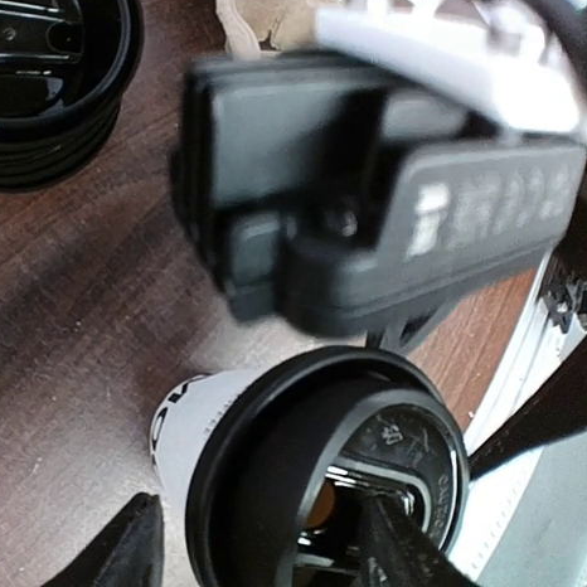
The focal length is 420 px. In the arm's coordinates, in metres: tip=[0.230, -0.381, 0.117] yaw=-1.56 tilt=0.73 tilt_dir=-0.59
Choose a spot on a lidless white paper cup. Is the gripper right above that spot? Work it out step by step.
Lidless white paper cup: at (178, 447)
Where the gripper would land: (263, 516)
Error right in the image ≈ -0.005 m
Error up in the image ≈ 0.007 m
Image right, in the arm's axes = (cos(yaw), sin(yaw)) = (cos(-1.56), sin(-1.56)) = (0.011, -1.000)
Image up, in the arm's axes = (-sin(yaw), cos(yaw)) = (1.000, 0.011)
Move = error right × image right + error up × image up = -0.005 × (0.011, -1.000) + 0.007 × (1.000, 0.011) = (0.007, 0.005) m
Target = tip + move = (0.230, -0.381) + (0.007, 0.005) = (0.237, -0.376) m
Length of the move = √(0.007² + 0.005²) = 0.009 m
Lined up (within 0.02 m)? 0.009 < 0.02, so yes
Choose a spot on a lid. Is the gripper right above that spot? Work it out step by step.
Lid: at (4, 54)
Where the gripper would land: (263, 516)
Error right in the image ≈ -0.080 m
Error up in the image ≈ 0.132 m
Image right, in the arm's axes = (cos(yaw), sin(yaw)) = (cos(-1.56), sin(-1.56)) = (0.011, -1.000)
Image up, in the arm's axes = (-sin(yaw), cos(yaw)) = (1.000, 0.011)
Move = error right × image right + error up × image up = -0.080 × (0.011, -1.000) + 0.132 × (1.000, 0.011) = (0.131, 0.081) m
Target = tip + move = (0.230, -0.381) + (0.131, 0.081) = (0.361, -0.300) m
Length of the move = √(0.131² + 0.081²) = 0.154 m
Lined up (within 0.02 m)? 0.154 ≥ 0.02, so no
